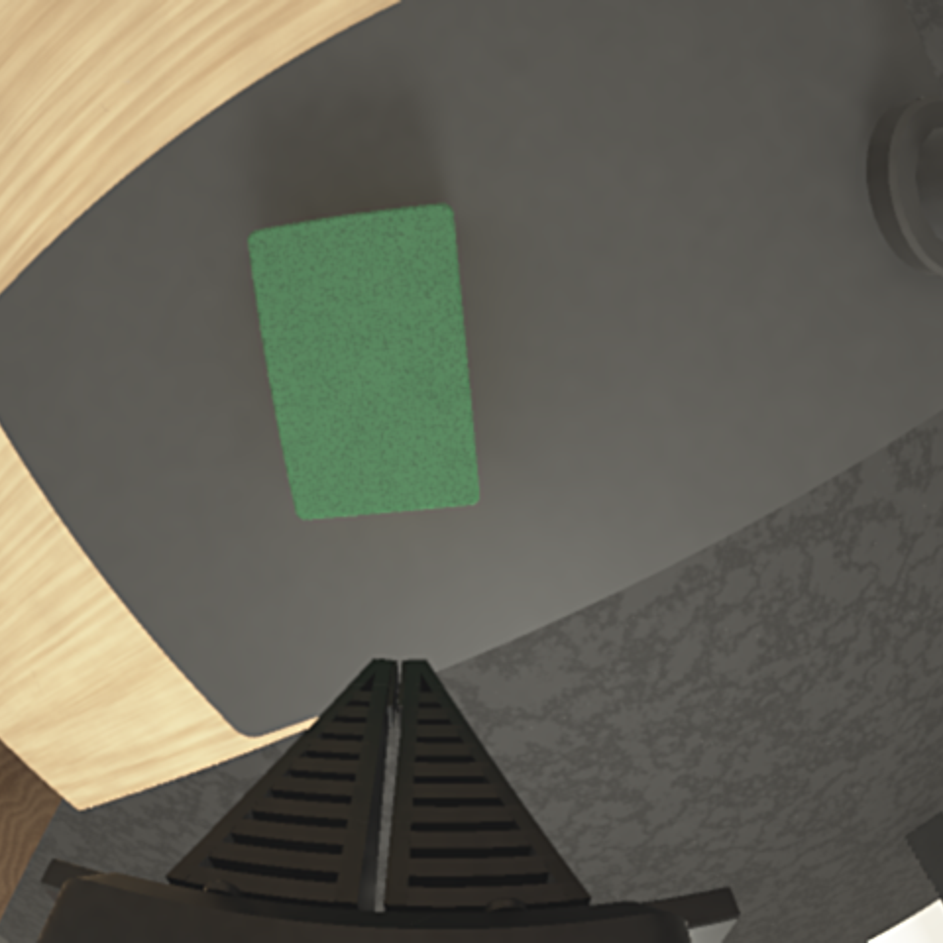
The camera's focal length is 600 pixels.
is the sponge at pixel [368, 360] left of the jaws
Yes.
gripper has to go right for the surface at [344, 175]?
No.
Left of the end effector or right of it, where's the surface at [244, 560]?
Left.
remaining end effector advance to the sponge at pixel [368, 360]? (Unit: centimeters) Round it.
About 9 cm.
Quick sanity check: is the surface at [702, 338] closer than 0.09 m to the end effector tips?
No.
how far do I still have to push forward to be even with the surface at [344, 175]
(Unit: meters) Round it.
About 0.13 m.
